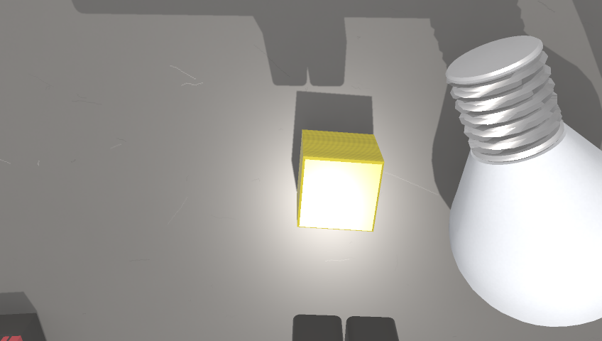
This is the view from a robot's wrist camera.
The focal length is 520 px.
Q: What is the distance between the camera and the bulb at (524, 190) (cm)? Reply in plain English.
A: I'd estimate 13.6 cm.
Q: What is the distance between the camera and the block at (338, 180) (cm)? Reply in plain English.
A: I'd estimate 15.7 cm.
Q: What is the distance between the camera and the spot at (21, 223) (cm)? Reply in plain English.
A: I'd estimate 19.0 cm.
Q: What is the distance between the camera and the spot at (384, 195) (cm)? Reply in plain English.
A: I'd estimate 18.6 cm.
